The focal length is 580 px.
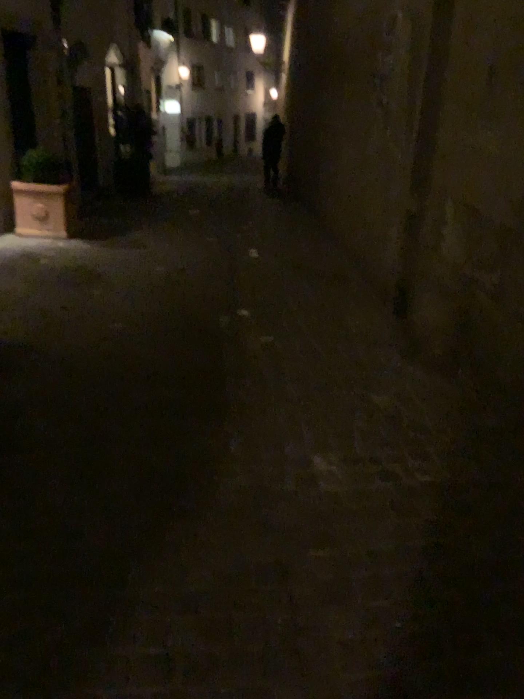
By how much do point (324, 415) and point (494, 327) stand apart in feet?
3.15

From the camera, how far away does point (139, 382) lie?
9.94 feet

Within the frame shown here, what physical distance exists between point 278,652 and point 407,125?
340cm

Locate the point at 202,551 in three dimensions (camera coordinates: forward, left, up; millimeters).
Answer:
(1899, 192, -682)

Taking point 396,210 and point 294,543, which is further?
point 396,210

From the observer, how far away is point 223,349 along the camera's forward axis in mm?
3521

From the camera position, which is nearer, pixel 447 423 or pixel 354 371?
pixel 447 423

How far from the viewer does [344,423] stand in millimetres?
2727

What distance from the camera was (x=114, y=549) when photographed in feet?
6.18

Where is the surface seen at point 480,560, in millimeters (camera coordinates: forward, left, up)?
(1892, -712, -706)

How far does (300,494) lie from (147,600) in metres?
0.73

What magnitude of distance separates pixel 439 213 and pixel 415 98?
35.4 inches

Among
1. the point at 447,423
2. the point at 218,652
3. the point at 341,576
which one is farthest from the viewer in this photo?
the point at 447,423

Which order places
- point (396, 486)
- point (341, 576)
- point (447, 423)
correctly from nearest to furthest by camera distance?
point (341, 576) < point (396, 486) < point (447, 423)

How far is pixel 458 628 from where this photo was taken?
5.43 ft

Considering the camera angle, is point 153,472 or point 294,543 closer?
point 294,543

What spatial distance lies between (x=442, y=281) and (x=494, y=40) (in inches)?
47.1

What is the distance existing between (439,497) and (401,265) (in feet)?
6.91

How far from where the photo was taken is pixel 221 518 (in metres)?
2.06

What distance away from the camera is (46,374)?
120 inches

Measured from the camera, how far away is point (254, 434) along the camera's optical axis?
2.61 m

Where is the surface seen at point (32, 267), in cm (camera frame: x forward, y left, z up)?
(493, 193, 63)

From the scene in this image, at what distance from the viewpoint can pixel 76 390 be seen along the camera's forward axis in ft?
9.50
